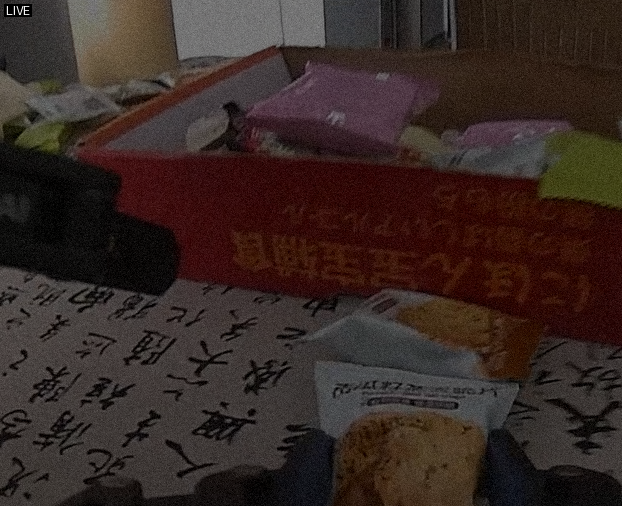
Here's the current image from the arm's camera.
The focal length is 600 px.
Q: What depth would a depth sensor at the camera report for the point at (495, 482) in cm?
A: about 11.1 cm
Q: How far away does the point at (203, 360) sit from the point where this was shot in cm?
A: about 24.1 cm
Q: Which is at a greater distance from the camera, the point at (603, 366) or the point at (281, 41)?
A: the point at (281, 41)
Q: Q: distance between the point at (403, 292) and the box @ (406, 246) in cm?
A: about 1.9 cm
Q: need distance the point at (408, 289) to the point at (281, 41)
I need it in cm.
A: about 289.3 cm
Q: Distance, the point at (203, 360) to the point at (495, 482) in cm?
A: about 15.3 cm
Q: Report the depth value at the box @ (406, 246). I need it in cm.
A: about 23.1 cm
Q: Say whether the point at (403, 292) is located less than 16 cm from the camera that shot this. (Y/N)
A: N
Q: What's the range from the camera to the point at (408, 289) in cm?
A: about 24.4 cm
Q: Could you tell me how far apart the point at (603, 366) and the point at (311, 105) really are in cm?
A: about 16.7 cm
